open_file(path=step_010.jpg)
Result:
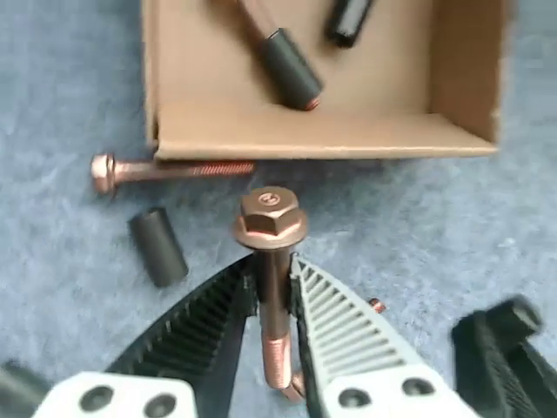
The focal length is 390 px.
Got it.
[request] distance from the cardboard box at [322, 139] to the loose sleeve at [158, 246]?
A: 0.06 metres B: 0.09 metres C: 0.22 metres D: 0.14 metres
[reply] B: 0.09 metres
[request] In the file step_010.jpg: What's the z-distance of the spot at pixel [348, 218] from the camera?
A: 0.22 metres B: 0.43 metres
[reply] A: 0.22 metres
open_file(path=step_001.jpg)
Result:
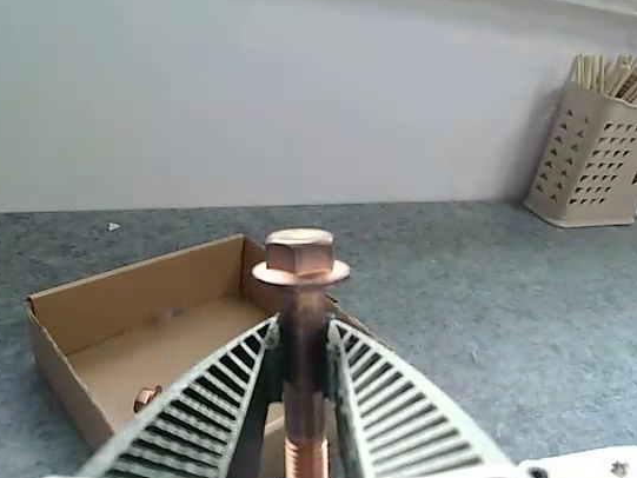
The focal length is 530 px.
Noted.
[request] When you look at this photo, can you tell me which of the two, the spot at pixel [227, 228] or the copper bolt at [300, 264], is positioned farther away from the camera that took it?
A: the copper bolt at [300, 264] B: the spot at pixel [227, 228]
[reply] B: the spot at pixel [227, 228]
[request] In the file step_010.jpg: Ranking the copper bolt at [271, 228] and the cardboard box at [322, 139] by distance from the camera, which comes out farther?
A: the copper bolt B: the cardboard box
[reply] B: the cardboard box
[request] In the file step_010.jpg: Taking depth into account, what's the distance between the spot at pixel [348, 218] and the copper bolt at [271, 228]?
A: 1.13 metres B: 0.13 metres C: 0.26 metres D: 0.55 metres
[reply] B: 0.13 metres
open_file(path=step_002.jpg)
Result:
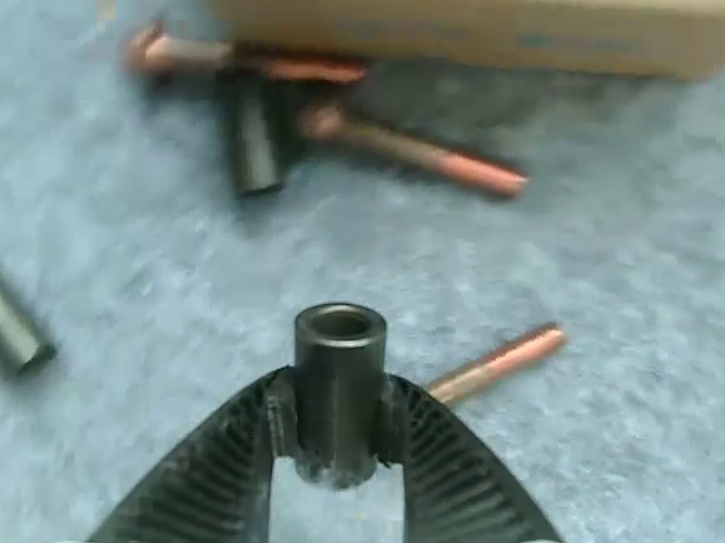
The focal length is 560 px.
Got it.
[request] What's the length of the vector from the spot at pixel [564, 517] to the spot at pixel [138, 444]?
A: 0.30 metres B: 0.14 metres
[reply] B: 0.14 metres
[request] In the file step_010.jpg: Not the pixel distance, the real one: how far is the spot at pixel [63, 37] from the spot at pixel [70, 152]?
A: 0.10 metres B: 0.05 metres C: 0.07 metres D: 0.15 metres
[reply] B: 0.05 metres
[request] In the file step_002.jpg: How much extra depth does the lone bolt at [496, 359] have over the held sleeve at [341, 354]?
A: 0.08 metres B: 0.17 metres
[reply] A: 0.08 metres
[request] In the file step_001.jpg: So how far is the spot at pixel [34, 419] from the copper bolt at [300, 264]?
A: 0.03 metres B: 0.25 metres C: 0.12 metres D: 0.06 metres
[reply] B: 0.25 metres
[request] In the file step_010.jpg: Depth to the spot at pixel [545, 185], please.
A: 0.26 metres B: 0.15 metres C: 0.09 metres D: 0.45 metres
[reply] A: 0.26 metres
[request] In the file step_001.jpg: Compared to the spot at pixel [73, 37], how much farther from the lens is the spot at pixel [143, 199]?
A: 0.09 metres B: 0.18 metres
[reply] A: 0.09 metres
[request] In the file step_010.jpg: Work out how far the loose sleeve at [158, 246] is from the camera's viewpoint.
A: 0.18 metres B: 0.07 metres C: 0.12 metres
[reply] A: 0.18 metres
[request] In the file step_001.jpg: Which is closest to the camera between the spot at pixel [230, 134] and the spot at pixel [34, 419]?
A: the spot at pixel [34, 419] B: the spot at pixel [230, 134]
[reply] A: the spot at pixel [34, 419]
